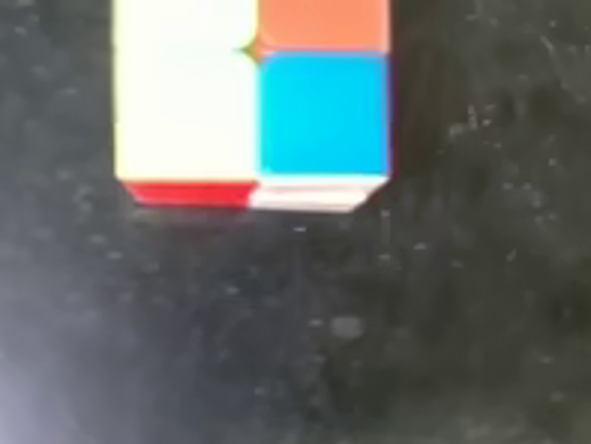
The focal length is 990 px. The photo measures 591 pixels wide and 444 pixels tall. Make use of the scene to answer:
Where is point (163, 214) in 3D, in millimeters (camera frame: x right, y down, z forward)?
(-30, -1, 239)

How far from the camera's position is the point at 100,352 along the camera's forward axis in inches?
9.21

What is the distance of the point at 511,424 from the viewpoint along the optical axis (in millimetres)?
236

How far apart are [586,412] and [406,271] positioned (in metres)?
0.058

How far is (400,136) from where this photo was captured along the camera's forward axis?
243 mm

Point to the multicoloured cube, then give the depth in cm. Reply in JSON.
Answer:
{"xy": [250, 58], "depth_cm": 19.2}

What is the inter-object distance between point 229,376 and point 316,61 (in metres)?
0.081

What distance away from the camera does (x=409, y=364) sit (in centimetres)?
23.7

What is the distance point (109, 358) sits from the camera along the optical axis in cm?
23.4

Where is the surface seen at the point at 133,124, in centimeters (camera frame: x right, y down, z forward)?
(-2.9, -1.8, 19.0)

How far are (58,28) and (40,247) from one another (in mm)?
51

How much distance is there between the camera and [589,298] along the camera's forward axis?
241mm

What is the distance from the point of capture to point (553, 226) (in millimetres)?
242

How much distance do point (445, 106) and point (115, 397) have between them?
10.5 centimetres

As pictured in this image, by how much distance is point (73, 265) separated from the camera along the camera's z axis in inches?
9.30
